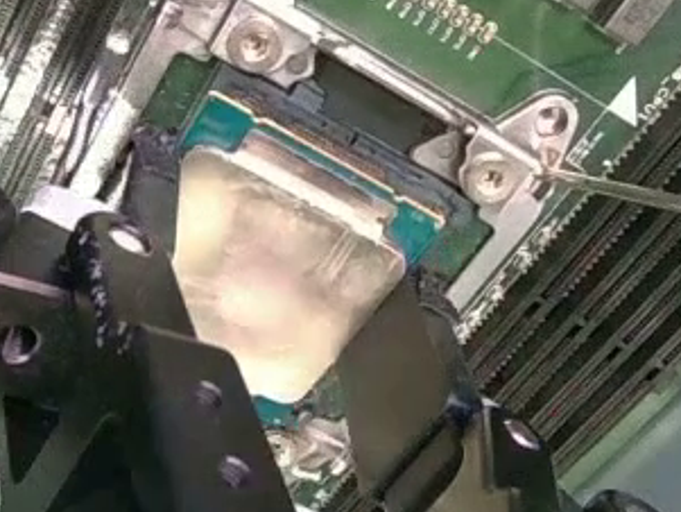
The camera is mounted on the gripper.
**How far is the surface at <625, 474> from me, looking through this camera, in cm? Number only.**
20

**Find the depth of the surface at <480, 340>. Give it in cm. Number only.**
18

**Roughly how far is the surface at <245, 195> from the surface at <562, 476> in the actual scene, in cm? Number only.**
10

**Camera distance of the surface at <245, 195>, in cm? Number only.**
14

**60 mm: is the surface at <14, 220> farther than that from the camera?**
yes

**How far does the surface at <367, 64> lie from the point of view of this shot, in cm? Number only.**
15

